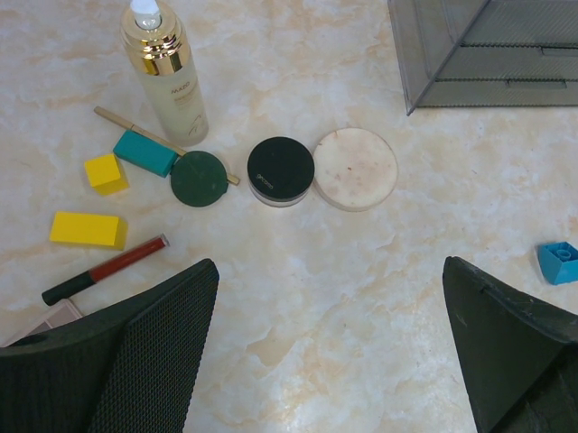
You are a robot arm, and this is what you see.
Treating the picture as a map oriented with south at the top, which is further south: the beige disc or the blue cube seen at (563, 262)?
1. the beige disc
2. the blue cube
1
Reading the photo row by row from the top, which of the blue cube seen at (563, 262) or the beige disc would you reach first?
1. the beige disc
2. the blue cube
1
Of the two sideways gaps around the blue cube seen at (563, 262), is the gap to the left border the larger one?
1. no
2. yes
2
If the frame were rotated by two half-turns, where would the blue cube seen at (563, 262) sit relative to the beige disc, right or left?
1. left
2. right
2
